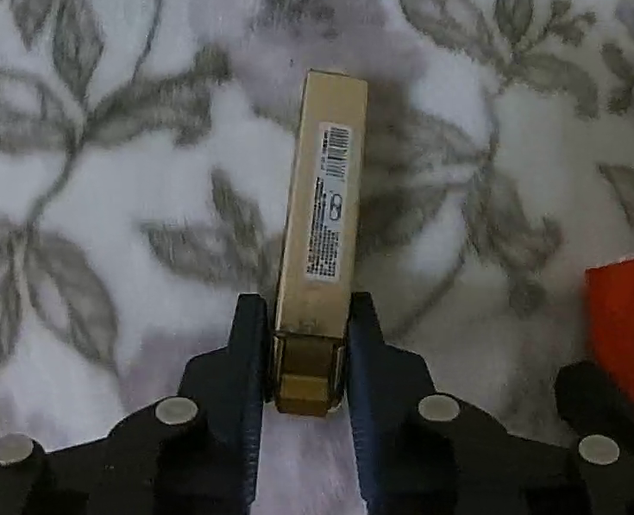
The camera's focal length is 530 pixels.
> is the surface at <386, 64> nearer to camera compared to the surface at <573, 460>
no
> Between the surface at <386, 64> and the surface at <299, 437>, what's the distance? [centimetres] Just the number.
10.6
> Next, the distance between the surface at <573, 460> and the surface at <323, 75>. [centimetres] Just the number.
10.0
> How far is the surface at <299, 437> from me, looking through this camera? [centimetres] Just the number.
12.6
